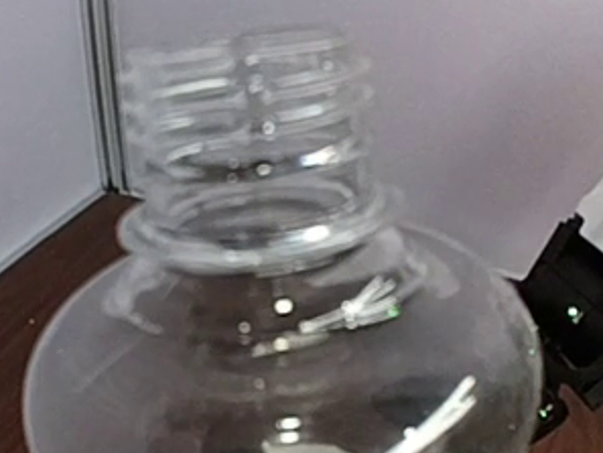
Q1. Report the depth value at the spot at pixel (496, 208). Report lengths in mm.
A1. 749 mm

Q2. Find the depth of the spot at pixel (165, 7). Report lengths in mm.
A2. 801 mm

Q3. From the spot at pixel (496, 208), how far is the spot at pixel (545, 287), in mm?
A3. 397 mm

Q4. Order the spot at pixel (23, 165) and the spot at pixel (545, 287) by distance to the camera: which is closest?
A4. the spot at pixel (545, 287)

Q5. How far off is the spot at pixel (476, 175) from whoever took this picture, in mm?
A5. 743 mm

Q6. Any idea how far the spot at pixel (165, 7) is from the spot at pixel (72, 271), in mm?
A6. 338 mm

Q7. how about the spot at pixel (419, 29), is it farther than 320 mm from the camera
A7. yes

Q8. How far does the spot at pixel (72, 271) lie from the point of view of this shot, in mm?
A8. 731 mm

